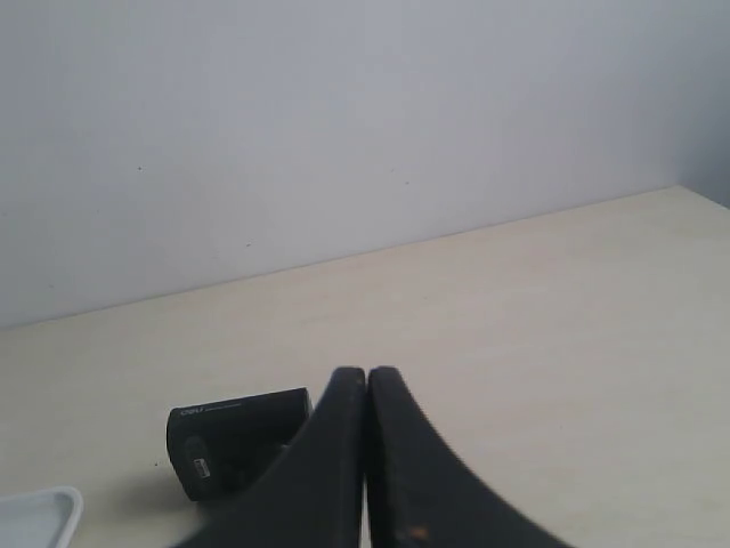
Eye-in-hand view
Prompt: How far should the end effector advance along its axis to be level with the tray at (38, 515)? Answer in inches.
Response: Approx. 8.5 in.

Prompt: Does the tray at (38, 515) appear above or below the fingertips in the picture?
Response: Below.

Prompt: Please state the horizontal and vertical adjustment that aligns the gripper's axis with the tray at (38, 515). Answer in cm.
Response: Left: 23.2 cm, down: 24.6 cm.

